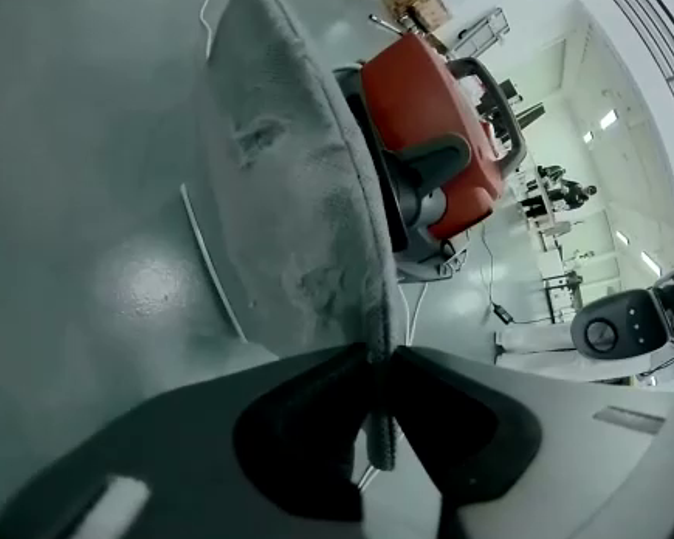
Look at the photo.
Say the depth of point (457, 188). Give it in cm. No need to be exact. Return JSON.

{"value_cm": 16}

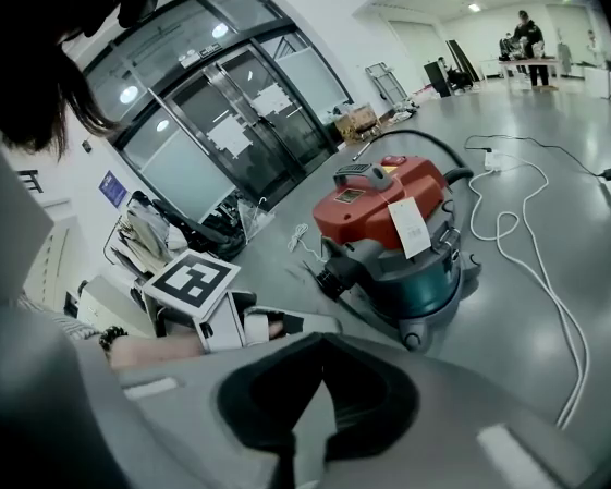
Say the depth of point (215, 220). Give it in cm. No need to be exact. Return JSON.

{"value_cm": 260}

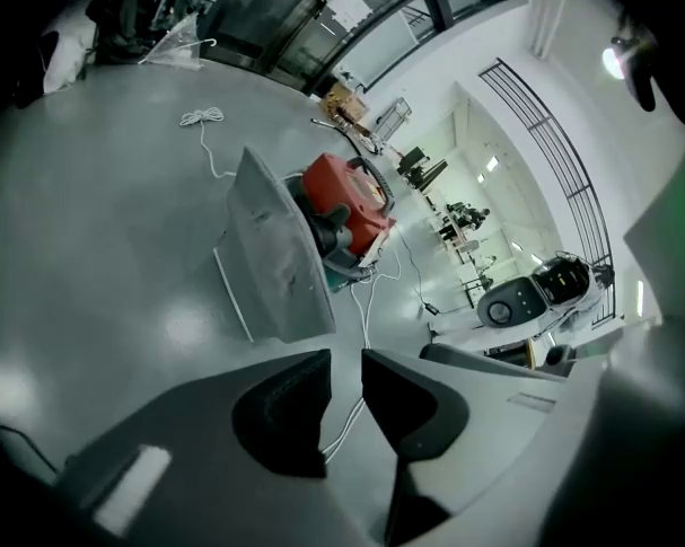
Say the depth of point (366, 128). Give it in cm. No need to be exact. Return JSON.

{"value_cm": 274}

